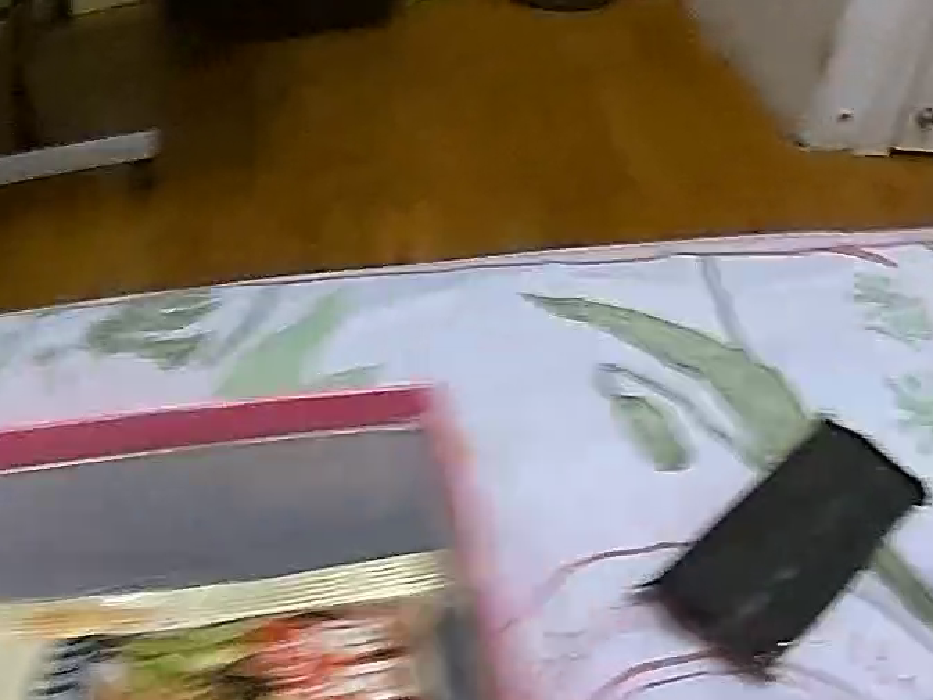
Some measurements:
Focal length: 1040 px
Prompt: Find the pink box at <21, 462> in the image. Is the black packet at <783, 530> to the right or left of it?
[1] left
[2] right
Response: 2

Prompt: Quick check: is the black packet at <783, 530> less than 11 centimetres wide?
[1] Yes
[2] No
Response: 1

